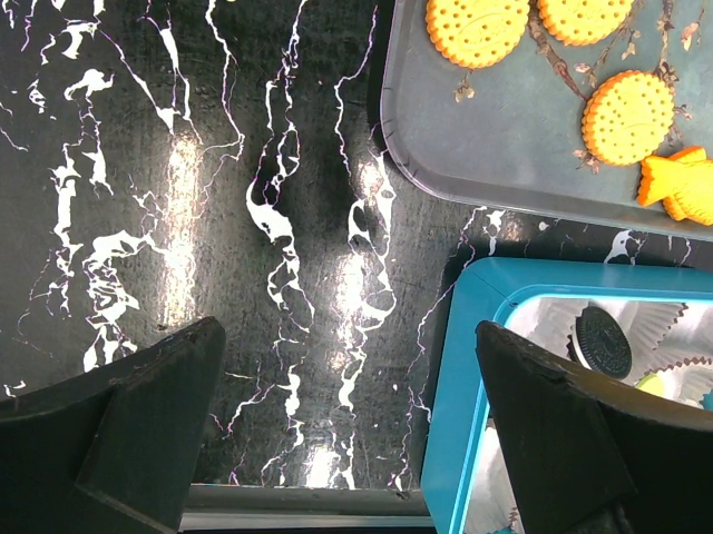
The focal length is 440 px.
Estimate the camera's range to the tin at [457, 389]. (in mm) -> 246 millimeters, roughly.
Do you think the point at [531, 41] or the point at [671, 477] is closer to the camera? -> The point at [671, 477] is closest.
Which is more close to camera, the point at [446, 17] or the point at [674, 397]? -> Should be the point at [446, 17].
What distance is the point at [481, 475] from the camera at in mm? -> Somewhere near 298 millimeters.
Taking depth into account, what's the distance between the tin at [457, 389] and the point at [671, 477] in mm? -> Somewhere around 191 millimeters.
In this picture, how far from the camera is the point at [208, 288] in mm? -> About 236 millimeters.
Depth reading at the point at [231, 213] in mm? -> Close to 226 millimeters.
